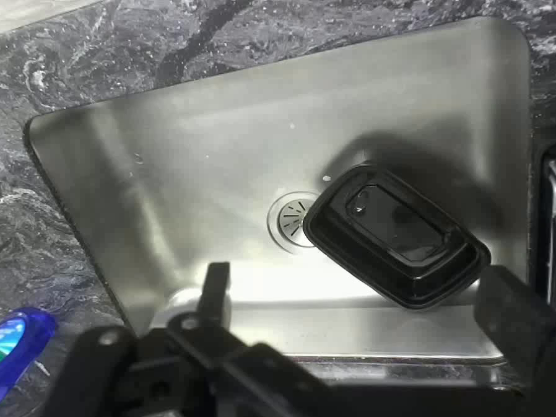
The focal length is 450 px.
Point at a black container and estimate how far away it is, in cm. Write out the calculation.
Position in the image: (379, 228)
Edge pixels: (326, 190), (462, 289)
Apparent size = √((462 - 326)² + (289 - 190)²) = 168 px
Real size ≈ 22.5 cm
Depth = focal length · real size / apparent size = 450 · 22.5 / 168 = 60.3 cm
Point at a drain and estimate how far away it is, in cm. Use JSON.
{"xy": [290, 206], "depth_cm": 67.1}
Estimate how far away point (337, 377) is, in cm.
62.4
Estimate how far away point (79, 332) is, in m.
0.719
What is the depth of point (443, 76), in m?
0.510
